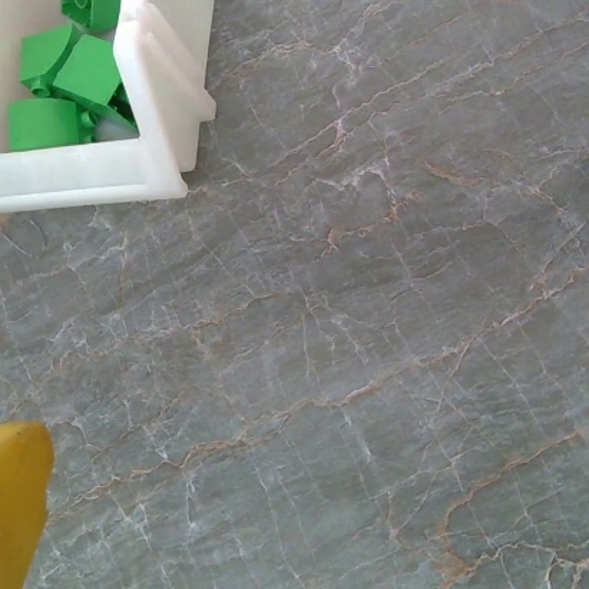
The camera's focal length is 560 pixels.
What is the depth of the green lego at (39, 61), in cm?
29.7
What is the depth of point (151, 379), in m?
0.26
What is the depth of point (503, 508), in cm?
20.4
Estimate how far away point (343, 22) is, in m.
0.29
